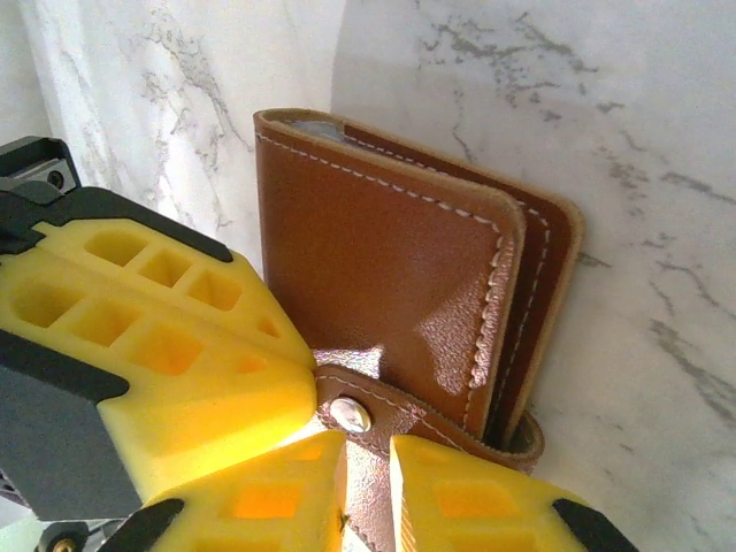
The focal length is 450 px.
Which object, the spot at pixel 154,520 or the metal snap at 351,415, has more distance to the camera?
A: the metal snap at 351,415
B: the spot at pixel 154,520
A
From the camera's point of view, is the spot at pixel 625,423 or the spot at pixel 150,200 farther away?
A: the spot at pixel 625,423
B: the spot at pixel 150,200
B
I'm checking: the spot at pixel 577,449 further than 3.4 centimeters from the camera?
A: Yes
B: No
A
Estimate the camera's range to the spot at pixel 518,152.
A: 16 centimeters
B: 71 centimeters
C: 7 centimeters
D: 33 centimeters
C
